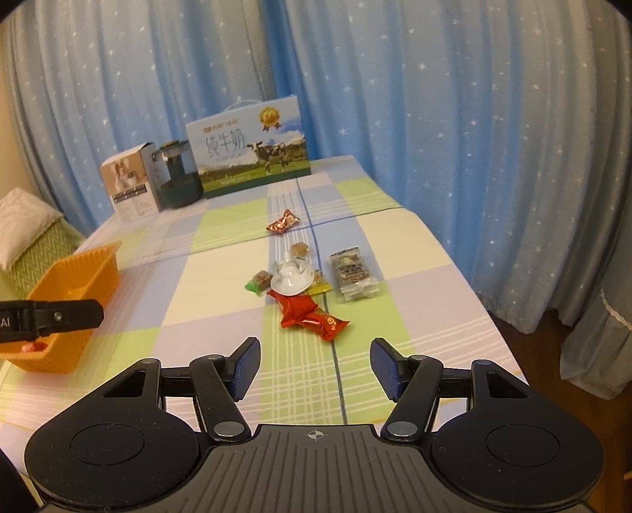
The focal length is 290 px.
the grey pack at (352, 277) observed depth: 338 millimeters.
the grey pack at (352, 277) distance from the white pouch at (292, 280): 70 millimeters.
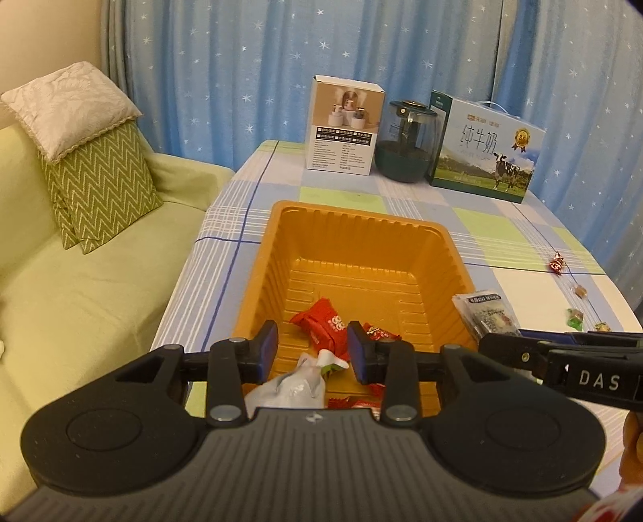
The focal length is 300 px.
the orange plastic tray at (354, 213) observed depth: 348 millimeters.
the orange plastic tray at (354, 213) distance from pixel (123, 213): 889 millimeters.
